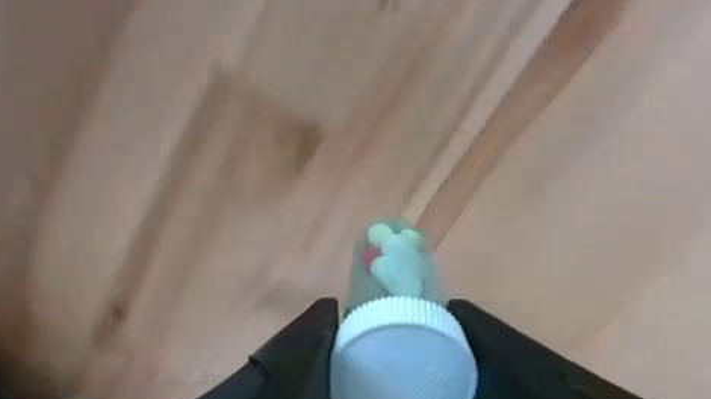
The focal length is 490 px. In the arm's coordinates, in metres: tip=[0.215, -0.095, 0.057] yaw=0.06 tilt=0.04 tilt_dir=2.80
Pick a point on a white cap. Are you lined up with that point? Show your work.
White cap: pixel (401, 371)
Where the gripper would land: (400, 323)
Error right in the picture: about -0.002 m
Error up in the picture: about 0.007 m (as if seen from straight overhead; perspective puts the point's pixel below the landing spot)
Picture right, in the arm's axes = (cos(yaw), sin(yaw)) = (cos(0.06), sin(0.06)) = (0.998, 0.060)
Picture up, in the arm's axes = (-sin(yaw), cos(yaw)) = (-0.060, 0.998)
Move = error right * picture right + error up * picture up = -0.002 * (0.998, 0.060) + 0.007 * (-0.060, 0.998) = (-0.002, 0.007) m
New position = tip + move = (0.215, -0.095) + (-0.002, 0.007) = (0.213, -0.088) m
Distance to move = sqrt((-0.002)^2 + 0.007^2) = 0.007 m
Lined up (within 0.02 m)? 0.007 < 0.02, so yes
